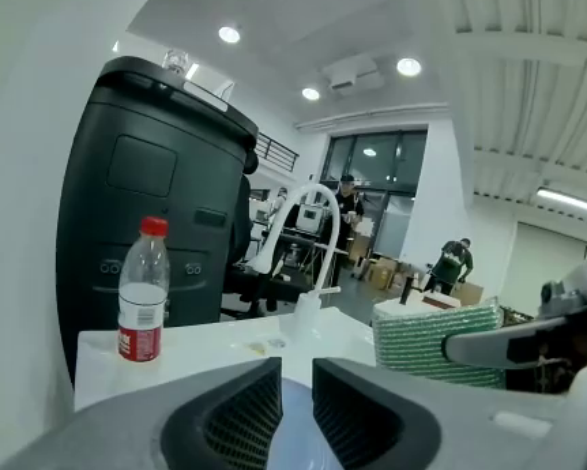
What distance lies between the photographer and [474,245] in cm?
362.4

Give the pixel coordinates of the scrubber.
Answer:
(436, 337)

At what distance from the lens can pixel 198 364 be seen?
288 millimetres

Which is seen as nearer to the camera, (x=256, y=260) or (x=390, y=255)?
(x=256, y=260)

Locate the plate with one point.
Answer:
(297,459)

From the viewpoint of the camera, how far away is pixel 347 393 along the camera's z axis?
64 mm

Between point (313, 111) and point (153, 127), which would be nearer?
point (153, 127)

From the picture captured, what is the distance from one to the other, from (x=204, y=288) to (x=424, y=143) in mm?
6339

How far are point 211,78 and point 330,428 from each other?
6.978 meters

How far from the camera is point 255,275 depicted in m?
1.012

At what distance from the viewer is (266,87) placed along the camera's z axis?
568.7 cm

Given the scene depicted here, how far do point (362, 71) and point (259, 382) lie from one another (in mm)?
6174

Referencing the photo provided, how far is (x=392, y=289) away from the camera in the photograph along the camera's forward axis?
4160 mm

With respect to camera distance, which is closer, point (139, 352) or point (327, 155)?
point (139, 352)

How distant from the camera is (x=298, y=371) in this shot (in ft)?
1.211

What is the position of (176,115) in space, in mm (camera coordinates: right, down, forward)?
(-298, -313, 458)

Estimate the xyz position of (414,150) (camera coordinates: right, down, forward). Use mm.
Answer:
(3313, -2409, 5058)

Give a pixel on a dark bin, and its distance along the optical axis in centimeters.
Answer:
(143, 209), 44.5 centimeters

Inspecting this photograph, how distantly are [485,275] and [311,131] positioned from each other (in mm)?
6950

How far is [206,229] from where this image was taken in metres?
0.603
